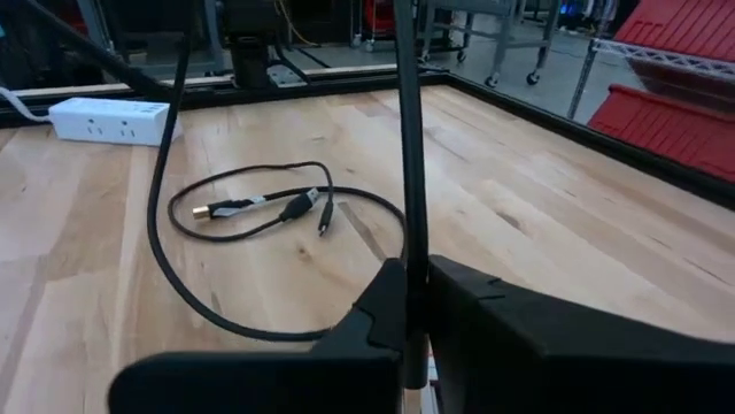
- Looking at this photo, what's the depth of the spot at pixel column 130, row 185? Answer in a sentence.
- The depth of the spot at pixel column 130, row 185 is 14.1 in.
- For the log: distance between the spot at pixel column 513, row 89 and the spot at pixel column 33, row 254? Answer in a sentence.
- distance from the spot at pixel column 513, row 89 to the spot at pixel column 33, row 254 is roughly 138.8 in
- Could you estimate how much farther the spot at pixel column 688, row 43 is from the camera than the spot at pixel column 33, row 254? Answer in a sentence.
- Behind the spot at pixel column 33, row 254, at a greater camera distance, sits the spot at pixel column 688, row 43, by 30.1 in.
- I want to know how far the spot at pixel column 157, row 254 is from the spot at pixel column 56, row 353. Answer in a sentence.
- The real-world distance between the spot at pixel column 157, row 254 and the spot at pixel column 56, row 353 is approximately 3.3 in.
